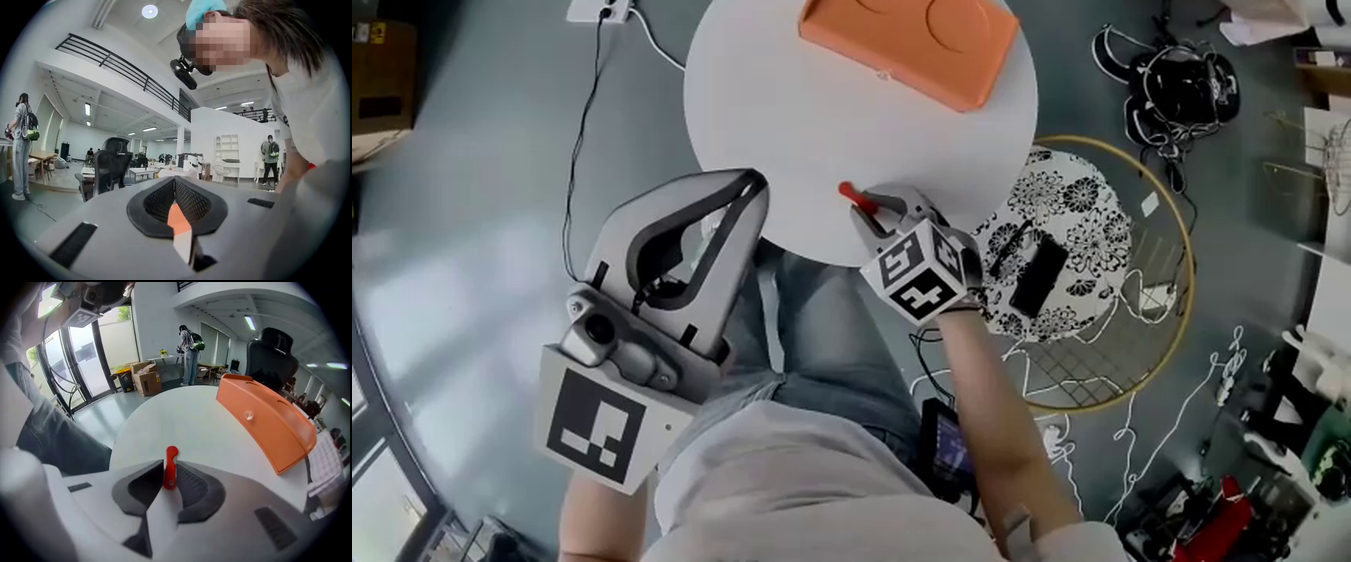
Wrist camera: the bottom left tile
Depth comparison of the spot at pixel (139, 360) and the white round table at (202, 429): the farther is the spot at pixel (139, 360).
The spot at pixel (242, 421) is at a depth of 14.4 centimeters.
